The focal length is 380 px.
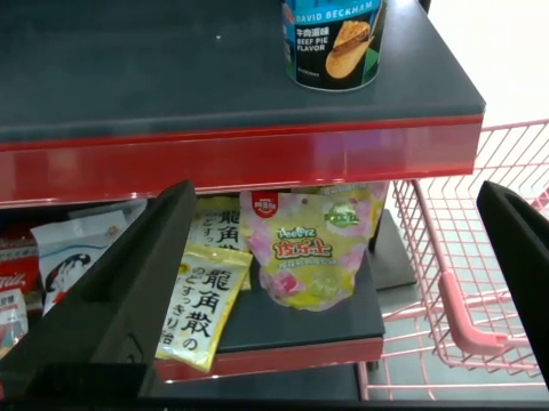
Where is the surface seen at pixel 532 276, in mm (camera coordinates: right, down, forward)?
(64, 18, 88)

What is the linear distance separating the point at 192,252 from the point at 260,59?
40.8 cm

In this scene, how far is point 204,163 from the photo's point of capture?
241mm

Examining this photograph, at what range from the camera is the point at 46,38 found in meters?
0.32

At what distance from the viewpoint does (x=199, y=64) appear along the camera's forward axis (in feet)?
0.91

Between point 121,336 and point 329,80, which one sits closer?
point 121,336

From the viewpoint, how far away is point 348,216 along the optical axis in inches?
18.92

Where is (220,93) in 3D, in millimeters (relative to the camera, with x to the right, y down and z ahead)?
(-35, -75, 251)

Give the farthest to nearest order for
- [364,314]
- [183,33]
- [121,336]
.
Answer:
1. [364,314]
2. [183,33]
3. [121,336]

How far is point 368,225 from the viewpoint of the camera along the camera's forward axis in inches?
19.58

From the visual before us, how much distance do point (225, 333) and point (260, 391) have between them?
380 mm

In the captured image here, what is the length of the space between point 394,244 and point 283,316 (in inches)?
29.22

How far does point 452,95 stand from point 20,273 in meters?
0.63

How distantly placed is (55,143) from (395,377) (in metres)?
0.98

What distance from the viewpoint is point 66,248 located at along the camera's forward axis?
1.980 ft

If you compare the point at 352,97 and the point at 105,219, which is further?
the point at 105,219

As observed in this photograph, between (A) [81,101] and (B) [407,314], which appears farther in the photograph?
(B) [407,314]

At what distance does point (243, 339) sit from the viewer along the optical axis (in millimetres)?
550

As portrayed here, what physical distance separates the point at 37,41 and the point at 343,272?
42.2 cm

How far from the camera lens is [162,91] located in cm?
25.6

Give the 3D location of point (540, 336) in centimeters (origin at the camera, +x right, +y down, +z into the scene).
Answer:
(6.4, 3.2, 8.5)

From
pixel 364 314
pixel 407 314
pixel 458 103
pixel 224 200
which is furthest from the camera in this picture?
pixel 407 314

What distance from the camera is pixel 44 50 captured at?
30.2 cm
